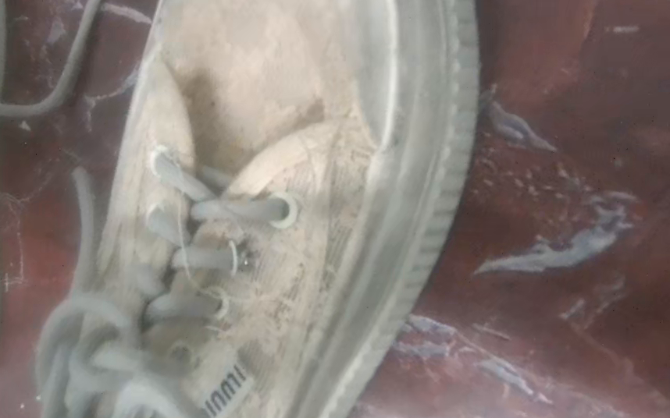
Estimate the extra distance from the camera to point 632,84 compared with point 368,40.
My estimate is 1.0 in.
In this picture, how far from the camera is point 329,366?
Maybe 5.5 in.
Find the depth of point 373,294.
Somewhere near 5.5 in.
